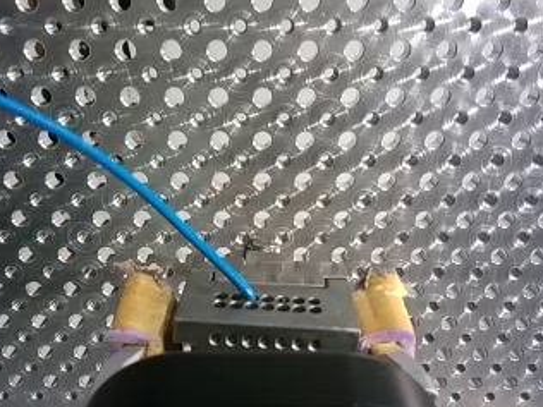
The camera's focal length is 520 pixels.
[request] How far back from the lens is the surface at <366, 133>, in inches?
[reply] Around 9.7 in.
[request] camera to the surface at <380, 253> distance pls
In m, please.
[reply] Close to 0.273 m.
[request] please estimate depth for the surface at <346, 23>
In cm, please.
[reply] It's about 23.0 cm away.
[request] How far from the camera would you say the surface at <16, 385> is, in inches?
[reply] I'd estimate 11.5 in.
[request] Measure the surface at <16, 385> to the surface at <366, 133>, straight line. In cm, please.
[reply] Approximately 24.0 cm.
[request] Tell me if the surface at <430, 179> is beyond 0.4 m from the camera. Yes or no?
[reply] No
